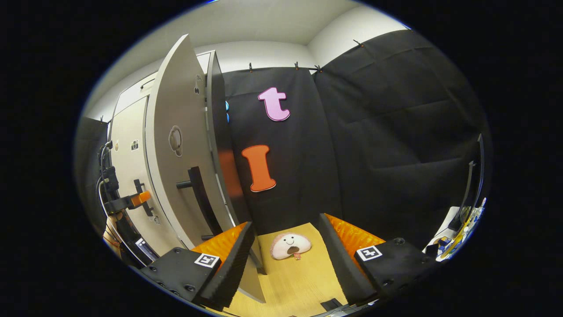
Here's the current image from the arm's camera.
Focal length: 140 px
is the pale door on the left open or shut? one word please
open
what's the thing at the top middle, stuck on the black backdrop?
it's a pink letter t.
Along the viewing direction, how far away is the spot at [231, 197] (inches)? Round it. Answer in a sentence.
I'd say 15 in.
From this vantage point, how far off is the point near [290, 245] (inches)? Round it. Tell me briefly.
20 in from the camera.
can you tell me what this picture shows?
it's a fisheye view of a gripper with orange and black fingers in front of a pale cabinet door, with letter shapes on a black cloth and a little smiling face shape on a wood-look surface.
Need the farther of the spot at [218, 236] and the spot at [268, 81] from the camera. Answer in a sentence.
It's the spot at [268, 81].
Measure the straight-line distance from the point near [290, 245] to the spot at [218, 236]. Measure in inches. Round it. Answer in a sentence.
I get 22 in.
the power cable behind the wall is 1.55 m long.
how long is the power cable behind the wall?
the power cable behind the wall is 1.55 m long.
